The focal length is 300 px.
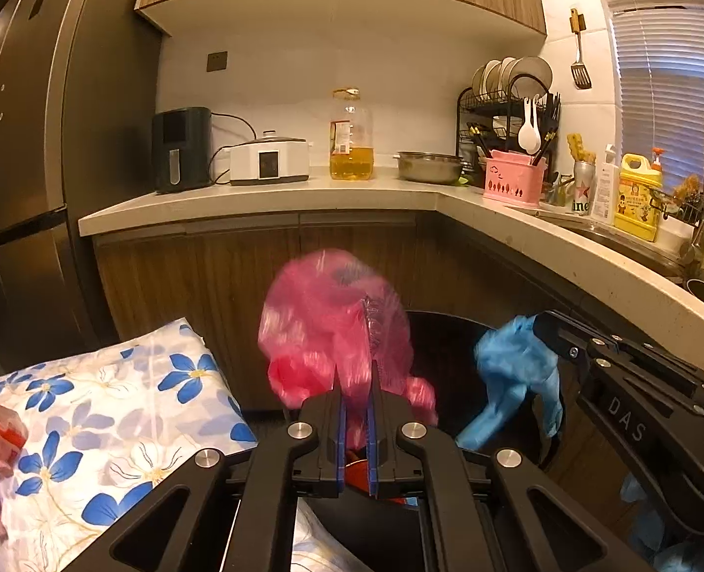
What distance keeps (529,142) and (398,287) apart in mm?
639

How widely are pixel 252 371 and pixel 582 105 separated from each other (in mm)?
1428

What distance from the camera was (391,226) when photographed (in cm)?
75.9

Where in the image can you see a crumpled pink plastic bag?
(331, 331)

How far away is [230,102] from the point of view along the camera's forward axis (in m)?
1.005

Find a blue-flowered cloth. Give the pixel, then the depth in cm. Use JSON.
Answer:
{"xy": [114, 419], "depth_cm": 23.3}

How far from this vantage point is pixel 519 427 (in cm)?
23.7

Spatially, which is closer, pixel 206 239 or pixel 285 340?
pixel 285 340

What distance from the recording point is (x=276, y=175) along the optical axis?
871mm

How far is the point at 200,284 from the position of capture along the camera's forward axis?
73.0 cm

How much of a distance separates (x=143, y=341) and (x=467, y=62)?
5.169 feet

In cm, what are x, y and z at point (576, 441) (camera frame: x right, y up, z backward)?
(31.4, -21.4, -29.6)

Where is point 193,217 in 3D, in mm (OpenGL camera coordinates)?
(-381, 168, -651)

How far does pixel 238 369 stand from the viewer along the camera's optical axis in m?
0.852

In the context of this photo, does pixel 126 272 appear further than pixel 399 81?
No

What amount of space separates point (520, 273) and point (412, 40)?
1196mm

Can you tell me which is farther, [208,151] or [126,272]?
[208,151]

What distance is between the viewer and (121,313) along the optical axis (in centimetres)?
71.7

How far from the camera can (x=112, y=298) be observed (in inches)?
27.29
